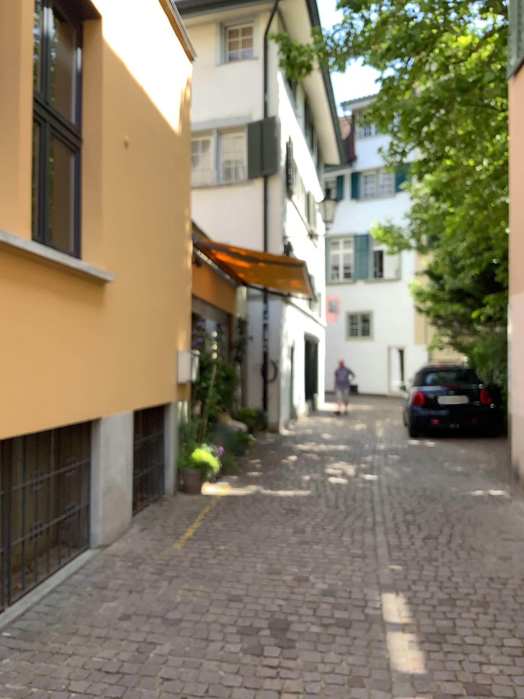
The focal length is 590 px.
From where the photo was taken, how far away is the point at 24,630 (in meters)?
3.08

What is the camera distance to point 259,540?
15.3 ft

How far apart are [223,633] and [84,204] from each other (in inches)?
124

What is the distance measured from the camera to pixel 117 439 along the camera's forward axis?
4715 millimetres

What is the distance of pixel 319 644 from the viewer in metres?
3.00

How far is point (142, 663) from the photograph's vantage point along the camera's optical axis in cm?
277

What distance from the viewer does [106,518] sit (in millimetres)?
4555

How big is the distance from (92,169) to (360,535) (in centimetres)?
362

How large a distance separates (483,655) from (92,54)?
4751 millimetres

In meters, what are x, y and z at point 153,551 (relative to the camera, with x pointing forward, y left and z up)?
(4.34, 0.81, -1.51)

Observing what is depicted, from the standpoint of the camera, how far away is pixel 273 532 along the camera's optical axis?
4895 mm

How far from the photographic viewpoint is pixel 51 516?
394 cm

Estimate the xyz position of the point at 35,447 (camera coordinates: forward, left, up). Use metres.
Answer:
(3.62, 1.40, -0.62)

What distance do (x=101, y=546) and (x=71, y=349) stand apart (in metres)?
1.57

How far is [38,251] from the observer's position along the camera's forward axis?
11.3 feet

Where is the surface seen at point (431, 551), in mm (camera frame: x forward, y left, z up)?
(4430, -1267, -1538)
